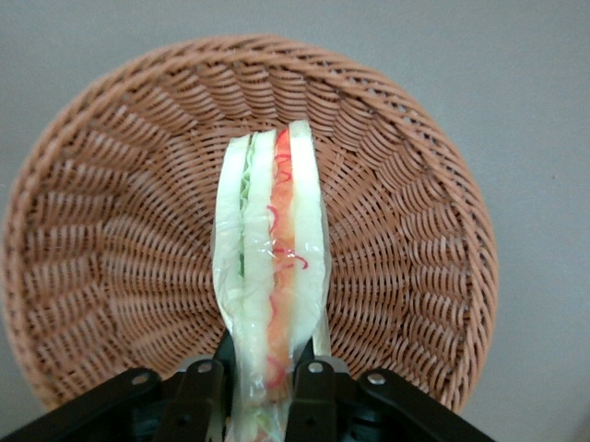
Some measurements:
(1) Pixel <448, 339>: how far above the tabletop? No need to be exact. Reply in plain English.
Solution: Pixel <448, 339> is 5 cm above the tabletop.
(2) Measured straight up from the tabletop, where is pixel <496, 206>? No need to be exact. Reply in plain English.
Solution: Relative to the tabletop, the height of pixel <496, 206> is 0 cm.
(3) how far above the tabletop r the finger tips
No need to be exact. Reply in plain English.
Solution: The tool tip's height over the tabletop is 10 cm.
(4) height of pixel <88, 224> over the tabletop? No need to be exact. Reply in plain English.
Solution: Relative to the tabletop, the height of pixel <88, 224> is 2 cm.
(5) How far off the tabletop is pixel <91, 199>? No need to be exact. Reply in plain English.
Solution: Relative to the tabletop, the height of pixel <91, 199> is 3 cm.
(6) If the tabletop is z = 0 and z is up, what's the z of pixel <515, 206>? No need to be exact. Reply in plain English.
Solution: Measured up from the tabletop, pixel <515, 206> is at 0 cm.
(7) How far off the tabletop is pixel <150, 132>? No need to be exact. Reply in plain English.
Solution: Pixel <150, 132> is 3 cm above the tabletop.
